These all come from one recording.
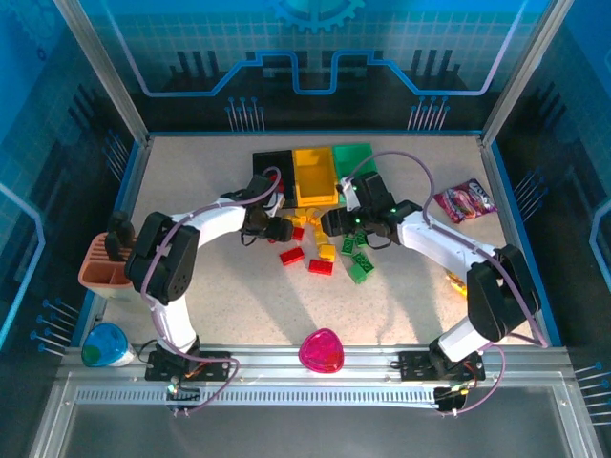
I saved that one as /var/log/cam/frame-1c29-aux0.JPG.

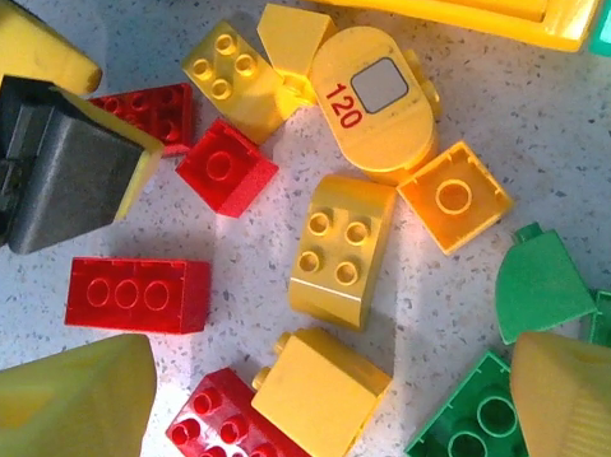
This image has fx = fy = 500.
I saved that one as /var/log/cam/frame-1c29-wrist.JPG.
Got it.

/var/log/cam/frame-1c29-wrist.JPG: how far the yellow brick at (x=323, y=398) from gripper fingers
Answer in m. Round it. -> 0.10 metres
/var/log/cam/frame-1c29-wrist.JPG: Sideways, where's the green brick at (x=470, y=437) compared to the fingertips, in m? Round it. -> 0.05 metres right
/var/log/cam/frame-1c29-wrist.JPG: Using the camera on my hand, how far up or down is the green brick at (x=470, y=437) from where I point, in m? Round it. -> 0.09 metres down
